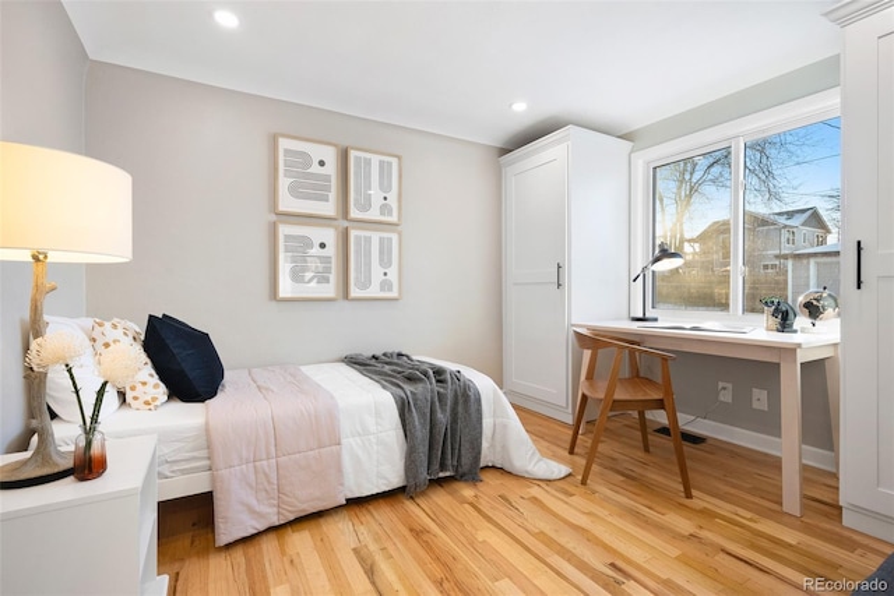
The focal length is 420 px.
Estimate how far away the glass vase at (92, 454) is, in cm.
105.7
